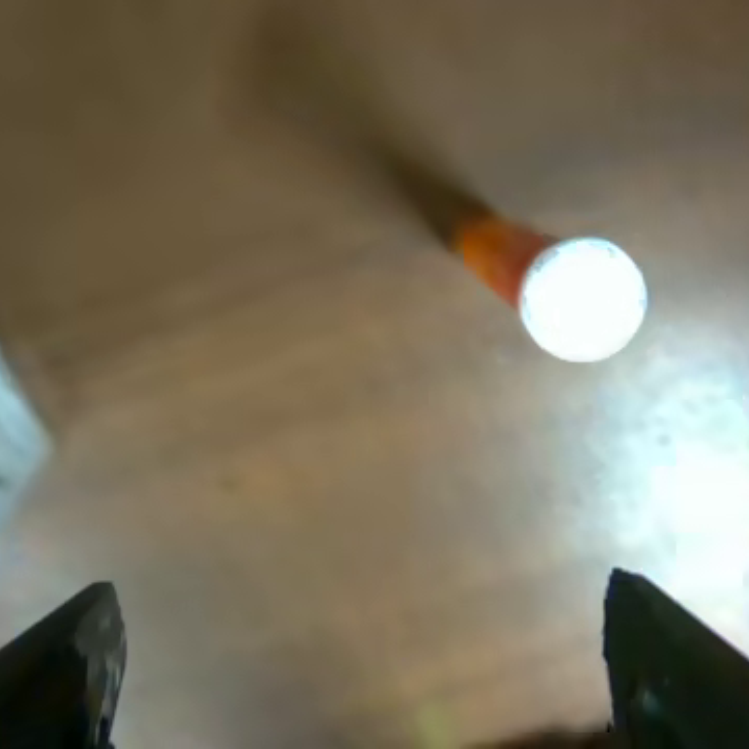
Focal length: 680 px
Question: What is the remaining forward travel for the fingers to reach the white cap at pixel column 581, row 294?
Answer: 11.2 cm.

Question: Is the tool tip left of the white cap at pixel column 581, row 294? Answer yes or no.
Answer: Yes.

